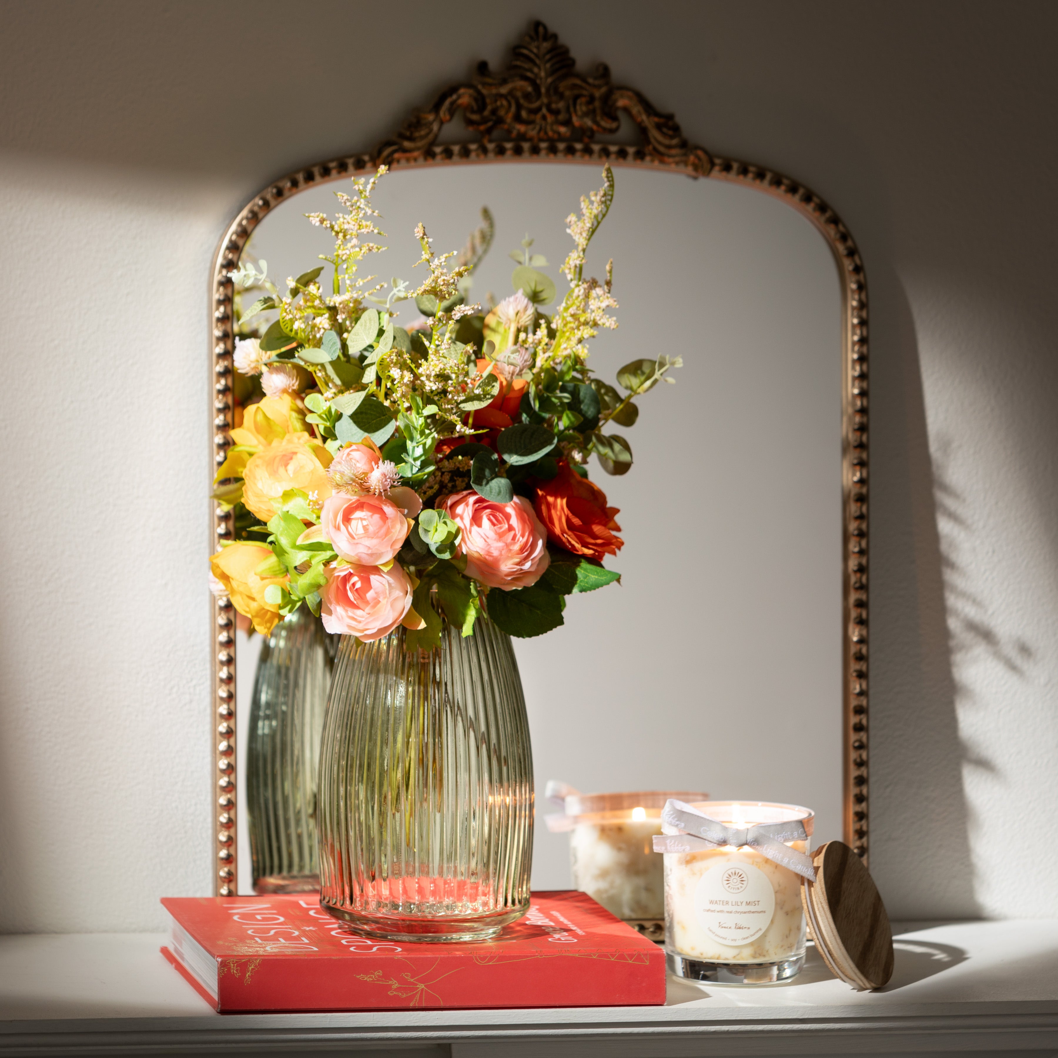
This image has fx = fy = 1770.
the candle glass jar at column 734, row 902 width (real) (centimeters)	8.1
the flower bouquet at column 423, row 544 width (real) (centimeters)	22.7
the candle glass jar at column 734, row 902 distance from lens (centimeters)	102.8
